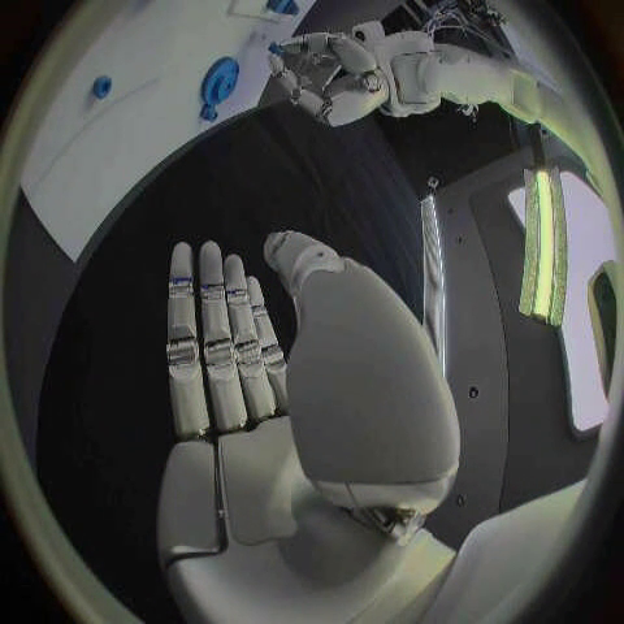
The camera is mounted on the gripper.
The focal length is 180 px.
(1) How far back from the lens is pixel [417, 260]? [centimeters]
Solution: 179.8
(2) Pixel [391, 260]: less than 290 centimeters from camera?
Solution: Yes.
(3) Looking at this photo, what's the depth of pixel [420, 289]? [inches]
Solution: 70.1
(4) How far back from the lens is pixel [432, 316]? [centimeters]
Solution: 166.7
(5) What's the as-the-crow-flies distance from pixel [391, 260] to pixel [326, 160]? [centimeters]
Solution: 80.6
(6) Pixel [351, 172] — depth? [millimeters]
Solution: 1032
